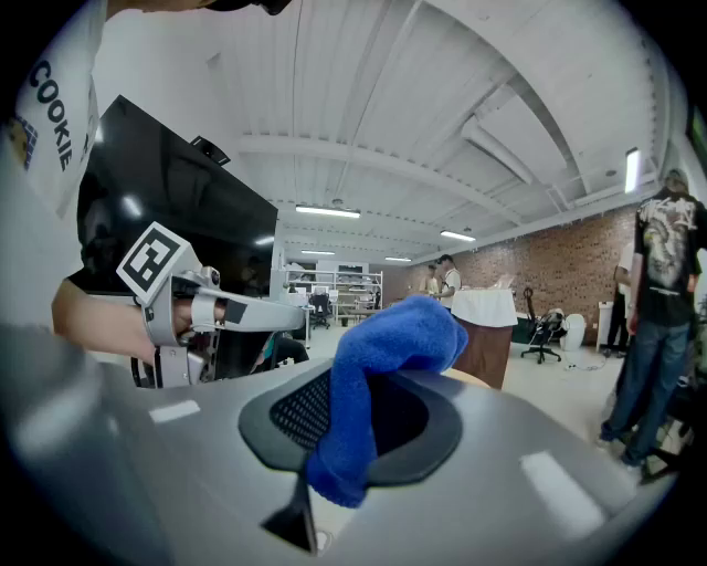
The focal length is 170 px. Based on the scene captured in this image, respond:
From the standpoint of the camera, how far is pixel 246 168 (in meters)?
2.132

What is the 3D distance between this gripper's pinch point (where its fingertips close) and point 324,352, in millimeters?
2957

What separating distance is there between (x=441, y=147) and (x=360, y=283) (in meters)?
3.908

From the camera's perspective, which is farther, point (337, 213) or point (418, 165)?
point (337, 213)

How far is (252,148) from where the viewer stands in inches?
61.98

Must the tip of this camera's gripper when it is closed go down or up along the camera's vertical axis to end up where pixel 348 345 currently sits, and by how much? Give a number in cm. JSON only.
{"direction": "up", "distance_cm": 1.9}

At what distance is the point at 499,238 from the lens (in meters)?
3.541

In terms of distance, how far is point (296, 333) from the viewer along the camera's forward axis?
3.367 metres

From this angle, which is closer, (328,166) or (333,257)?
(328,166)

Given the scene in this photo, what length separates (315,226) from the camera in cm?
452.7

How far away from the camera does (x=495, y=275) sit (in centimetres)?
362.8

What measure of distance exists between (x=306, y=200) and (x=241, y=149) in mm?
1781

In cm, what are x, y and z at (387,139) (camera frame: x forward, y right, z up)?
(172.4, 42.0, 174.9)

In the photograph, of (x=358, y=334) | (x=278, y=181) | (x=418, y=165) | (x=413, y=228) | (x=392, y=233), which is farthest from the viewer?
(x=392, y=233)

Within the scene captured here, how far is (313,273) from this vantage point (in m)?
4.928

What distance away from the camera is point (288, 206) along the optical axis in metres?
3.381

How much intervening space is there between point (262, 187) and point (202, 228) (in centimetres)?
269.7

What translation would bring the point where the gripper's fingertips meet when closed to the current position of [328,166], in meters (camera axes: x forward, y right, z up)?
(2.179, -0.383, 1.793)

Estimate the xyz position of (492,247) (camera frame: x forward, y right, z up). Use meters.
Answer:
(3.791, 3.812, 0.874)

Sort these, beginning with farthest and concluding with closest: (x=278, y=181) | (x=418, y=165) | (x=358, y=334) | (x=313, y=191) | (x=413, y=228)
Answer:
(x=413, y=228) > (x=313, y=191) > (x=278, y=181) > (x=418, y=165) > (x=358, y=334)

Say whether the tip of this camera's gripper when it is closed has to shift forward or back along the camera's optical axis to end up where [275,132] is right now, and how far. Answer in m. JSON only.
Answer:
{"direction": "forward", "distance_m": 1.454}

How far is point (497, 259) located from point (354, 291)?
4159mm

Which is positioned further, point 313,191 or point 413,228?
point 413,228

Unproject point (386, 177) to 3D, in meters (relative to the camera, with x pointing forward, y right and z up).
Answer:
(2.491, 0.533, 1.678)

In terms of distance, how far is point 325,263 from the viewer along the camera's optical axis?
4.998 m

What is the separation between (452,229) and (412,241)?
52.27 inches

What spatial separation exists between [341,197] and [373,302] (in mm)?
3153
